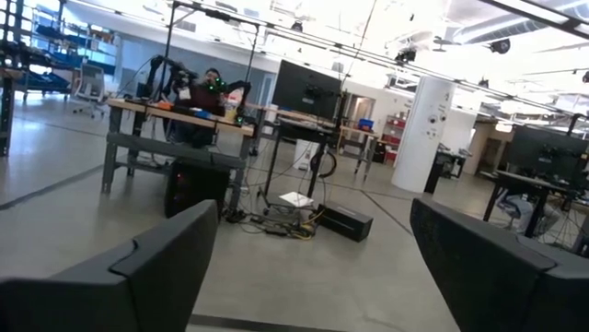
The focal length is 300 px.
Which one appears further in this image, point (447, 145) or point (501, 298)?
point (447, 145)

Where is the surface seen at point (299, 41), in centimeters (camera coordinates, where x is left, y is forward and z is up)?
(-11.0, 473.2, 192.6)

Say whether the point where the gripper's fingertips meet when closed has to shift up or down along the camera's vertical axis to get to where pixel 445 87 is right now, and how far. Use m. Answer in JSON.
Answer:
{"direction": "up", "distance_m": 1.074}

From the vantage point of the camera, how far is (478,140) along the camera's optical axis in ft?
16.486

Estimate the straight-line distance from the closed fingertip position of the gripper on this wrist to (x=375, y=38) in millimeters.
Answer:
5137

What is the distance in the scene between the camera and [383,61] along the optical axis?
4.737m

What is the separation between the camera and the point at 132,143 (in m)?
1.883

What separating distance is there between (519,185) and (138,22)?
547.0cm

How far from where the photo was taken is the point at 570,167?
9.961ft

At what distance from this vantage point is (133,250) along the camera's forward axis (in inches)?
2.65

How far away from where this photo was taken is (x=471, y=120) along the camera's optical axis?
485.1cm

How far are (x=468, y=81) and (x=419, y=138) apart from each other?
1.385 m

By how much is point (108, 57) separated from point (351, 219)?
4.521m

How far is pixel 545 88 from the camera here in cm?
459.3

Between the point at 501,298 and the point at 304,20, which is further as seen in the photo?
the point at 304,20

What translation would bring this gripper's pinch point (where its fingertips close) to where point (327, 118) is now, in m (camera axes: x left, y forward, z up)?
(-0.291, 2.509, 0.414)

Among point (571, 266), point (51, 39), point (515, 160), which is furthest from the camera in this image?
point (51, 39)

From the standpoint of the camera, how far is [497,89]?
4.705 m

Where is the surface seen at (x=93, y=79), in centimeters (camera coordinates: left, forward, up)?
(312.7, 465.6, 131.8)

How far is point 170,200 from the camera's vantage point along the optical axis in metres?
2.034

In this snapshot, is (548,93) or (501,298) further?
(548,93)

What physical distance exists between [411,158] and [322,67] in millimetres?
1994

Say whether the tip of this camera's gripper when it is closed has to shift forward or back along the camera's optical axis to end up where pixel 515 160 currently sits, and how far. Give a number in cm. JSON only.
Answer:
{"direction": "forward", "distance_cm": 316.2}

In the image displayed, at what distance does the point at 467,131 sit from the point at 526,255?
560.4 centimetres

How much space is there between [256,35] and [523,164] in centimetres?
392.0

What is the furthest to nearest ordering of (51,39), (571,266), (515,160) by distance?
(51,39)
(515,160)
(571,266)

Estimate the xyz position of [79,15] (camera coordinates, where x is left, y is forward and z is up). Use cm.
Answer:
(320.3, 445.3, 223.1)
